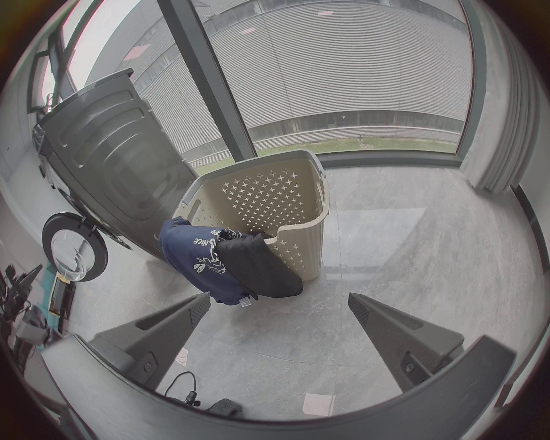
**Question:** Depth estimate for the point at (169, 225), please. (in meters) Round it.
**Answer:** 0.30

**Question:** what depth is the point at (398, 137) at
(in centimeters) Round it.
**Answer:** 66

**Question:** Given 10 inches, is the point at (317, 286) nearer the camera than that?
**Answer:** No

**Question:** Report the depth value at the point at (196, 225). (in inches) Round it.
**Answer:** 17

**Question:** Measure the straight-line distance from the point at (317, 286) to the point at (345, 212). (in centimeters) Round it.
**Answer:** 34

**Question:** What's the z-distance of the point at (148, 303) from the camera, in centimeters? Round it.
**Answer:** 60

